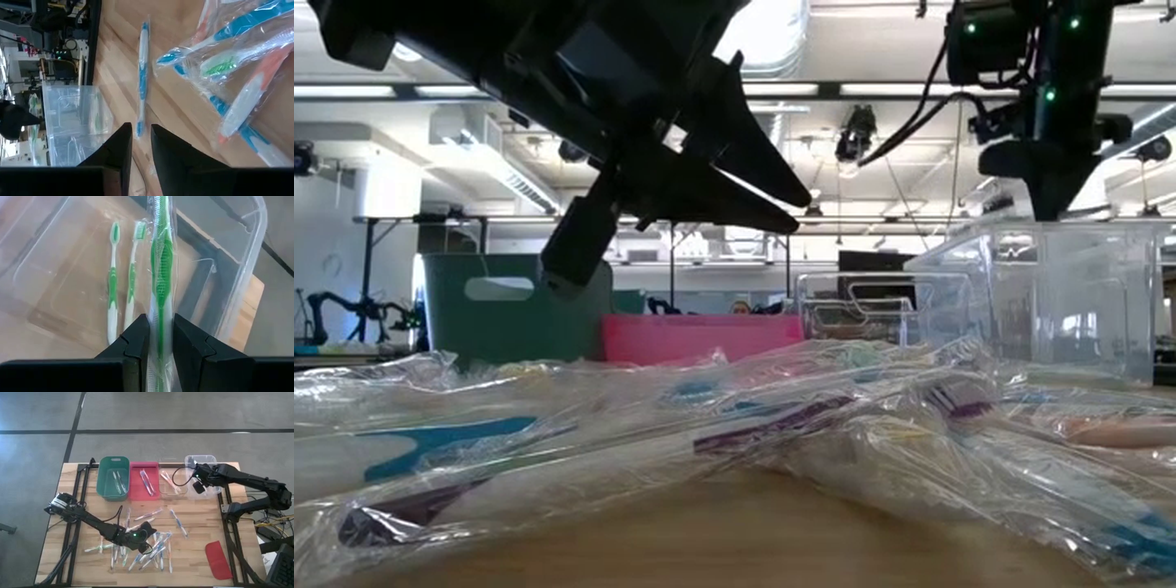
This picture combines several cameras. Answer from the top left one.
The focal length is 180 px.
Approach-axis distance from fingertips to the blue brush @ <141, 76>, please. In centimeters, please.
17.9

